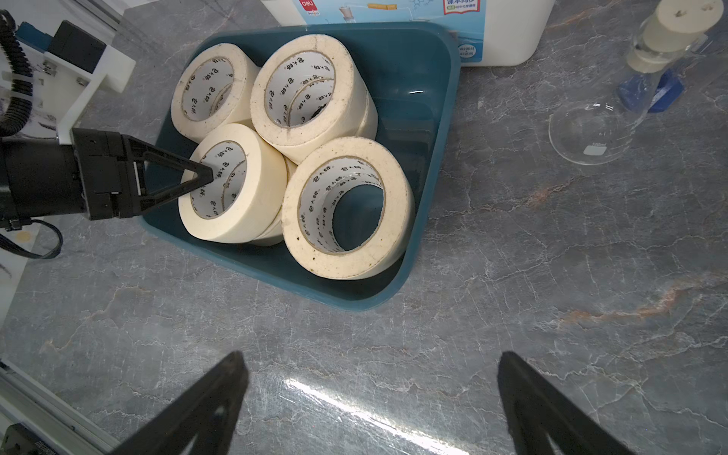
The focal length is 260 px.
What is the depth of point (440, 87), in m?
0.269
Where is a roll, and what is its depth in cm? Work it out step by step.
Pixel: (350, 162)
Edges: (348, 137), (348, 279)
Size in pixels = 279 - 137 = 142 px
Physical size ~ 11.3 cm
Distance from the camera = focal length * physical size / size in pixels = 260 * 11.3 / 142 = 20.7 cm
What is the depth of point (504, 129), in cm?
25.8
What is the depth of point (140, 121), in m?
0.488
